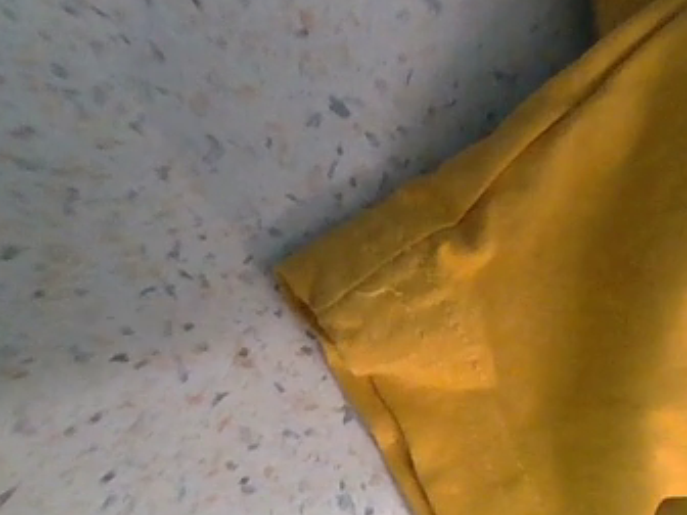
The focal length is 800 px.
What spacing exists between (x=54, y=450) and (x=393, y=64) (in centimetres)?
9.8

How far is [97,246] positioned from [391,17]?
74 mm

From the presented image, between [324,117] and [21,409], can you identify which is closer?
[21,409]

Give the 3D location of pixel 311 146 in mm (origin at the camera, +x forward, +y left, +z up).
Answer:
(155, 6, 22)

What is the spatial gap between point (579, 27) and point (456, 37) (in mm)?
33

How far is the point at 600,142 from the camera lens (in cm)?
15.2

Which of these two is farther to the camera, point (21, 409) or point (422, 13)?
point (422, 13)

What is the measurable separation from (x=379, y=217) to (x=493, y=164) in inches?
0.93

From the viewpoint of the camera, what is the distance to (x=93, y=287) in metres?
0.138

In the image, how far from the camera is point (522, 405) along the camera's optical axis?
167 millimetres

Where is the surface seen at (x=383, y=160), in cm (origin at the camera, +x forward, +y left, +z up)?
(16.1, -0.8, 2.0)

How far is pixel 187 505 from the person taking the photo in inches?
5.79

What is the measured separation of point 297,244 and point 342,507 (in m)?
0.054

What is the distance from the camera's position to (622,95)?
0.488ft

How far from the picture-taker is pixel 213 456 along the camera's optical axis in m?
0.149

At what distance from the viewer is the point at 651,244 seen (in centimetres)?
15.0

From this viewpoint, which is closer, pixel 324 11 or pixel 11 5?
pixel 11 5

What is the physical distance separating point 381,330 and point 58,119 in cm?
6.9

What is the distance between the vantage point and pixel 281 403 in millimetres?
154

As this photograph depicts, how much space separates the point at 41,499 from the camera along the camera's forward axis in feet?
0.447

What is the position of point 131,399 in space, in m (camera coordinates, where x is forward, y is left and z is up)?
(0.142, 0.038, -0.026)
